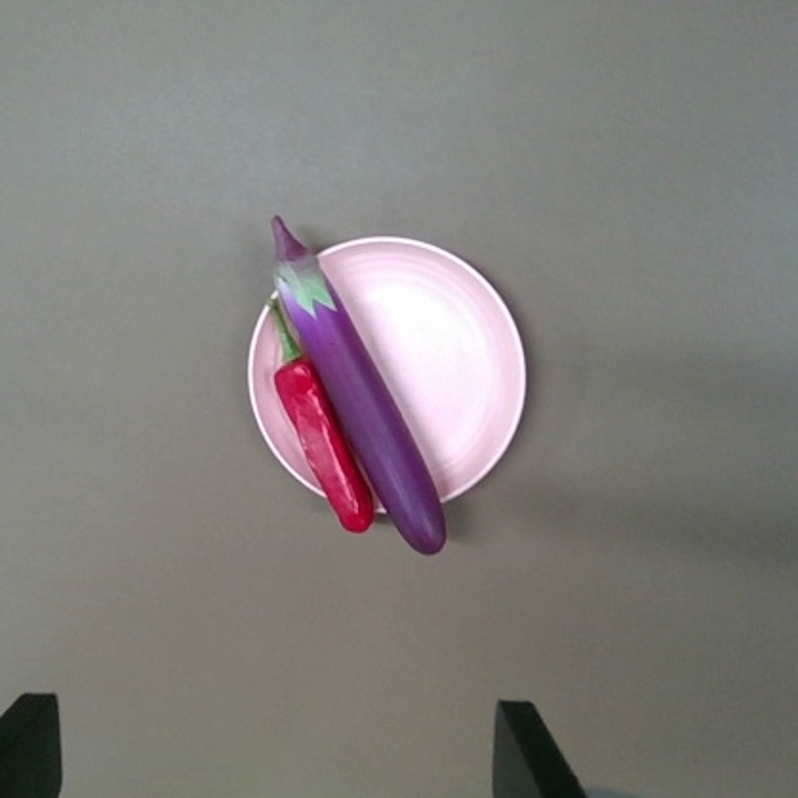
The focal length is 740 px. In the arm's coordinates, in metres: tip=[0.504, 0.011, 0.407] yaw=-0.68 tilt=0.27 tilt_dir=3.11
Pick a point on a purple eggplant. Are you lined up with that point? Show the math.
Purple eggplant: at (379, 437)
Going straight down, the gripper lands at: (425, 416)
Gap right in the image ~ -0.026 m
Gap up in the image ~ -0.006 m
Image right, in the arm's axes = (cos(yaw), sin(yaw)) = (cos(-0.68), sin(-0.68)) = (0.778, -0.629)
Image up, in the arm's axes = (-sin(yaw), cos(yaw)) = (0.629, 0.778)
Move = gap right * image right + gap up * image up = -0.026 * (0.778, -0.629) + (-0.006) * (0.629, 0.778) = (-0.024, 0.012) m
Target = tip + move = (0.504, 0.011) + (-0.024, 0.012) = (0.480, 0.023) m
Distance to move = sqrt((-0.024)**2 + 0.012**2) = 0.027 m
Lined up (within 0.02 m)? 0.027 >= 0.02, so no
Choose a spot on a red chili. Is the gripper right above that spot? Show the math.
Red chili: at (307, 404)
Going straight down, the gripper lands at: (425, 416)
Gap right in the image ~ -0.081 m
Gap up in the image ~ 0.013 m
Image right, in the arm's axes = (cos(yaw), sin(yaw)) = (cos(-0.68), sin(-0.68)) = (0.778, -0.629)
Image up, in the arm's axes = (-sin(yaw), cos(yaw)) = (0.629, 0.778)
Move = gap right * image right + gap up * image up = -0.081 * (0.778, -0.629) + 0.013 * (0.629, 0.778) = (-0.055, 0.061) m
Target = tip + move = (0.504, 0.011) + (-0.055, 0.061) = (0.449, 0.072) m
Distance to move = sqrt((-0.055)**2 + 0.061**2) = 0.082 m
Lined up (within 0.02 m)? 0.082 >= 0.02, so no
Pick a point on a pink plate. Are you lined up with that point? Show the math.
Pink plate: at (438, 332)
Going straight down, the gripper lands at: (425, 416)
Gap right in the image ~ 0.009 m
Gap up in the image ~ 0.062 m
Image right, in the arm's axes = (cos(yaw), sin(yaw)) = (cos(-0.68), sin(-0.68)) = (0.778, -0.629)
Image up, in the arm's axes = (-sin(yaw), cos(yaw)) = (0.629, 0.778)
Move = gap right * image right + gap up * image up = 0.009 * (0.778, -0.629) + 0.062 * (0.629, 0.778) = (0.046, 0.043) m
Target = tip + move = (0.504, 0.011) + (0.046, 0.043) = (0.550, 0.054) m
Distance to move = sqrt(0.046**2 + 0.043**2) = 0.063 m
Lined up (within 0.02 m)? 0.063 >= 0.02, so no
